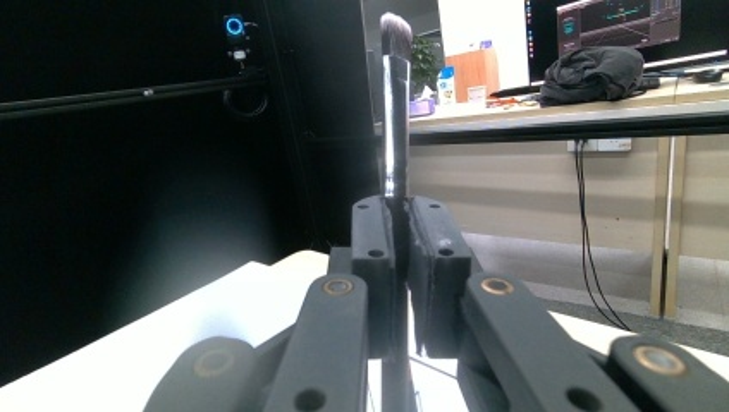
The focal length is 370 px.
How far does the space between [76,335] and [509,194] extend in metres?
1.49

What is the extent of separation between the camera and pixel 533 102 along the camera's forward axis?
134.1cm

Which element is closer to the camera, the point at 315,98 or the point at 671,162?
the point at 671,162

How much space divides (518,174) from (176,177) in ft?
3.93

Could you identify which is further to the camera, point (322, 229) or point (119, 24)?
point (322, 229)

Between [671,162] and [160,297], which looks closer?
[671,162]

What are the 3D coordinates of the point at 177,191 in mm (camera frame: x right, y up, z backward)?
(-625, 50, -1255)

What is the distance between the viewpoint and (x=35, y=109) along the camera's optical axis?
0.98 metres

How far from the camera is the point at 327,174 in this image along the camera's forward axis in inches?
56.59

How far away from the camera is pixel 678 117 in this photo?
0.75 meters

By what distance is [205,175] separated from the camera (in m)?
1.32

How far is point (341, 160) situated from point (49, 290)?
954mm

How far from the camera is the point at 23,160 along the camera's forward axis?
3.178 ft

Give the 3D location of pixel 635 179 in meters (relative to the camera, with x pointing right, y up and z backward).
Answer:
(0.838, 0.083, -1.139)

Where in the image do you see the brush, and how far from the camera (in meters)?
(396, 103), 0.099 meters

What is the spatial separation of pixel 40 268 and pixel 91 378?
0.86 m

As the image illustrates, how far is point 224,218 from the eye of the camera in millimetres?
1381

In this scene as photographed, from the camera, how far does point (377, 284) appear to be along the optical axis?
79 mm
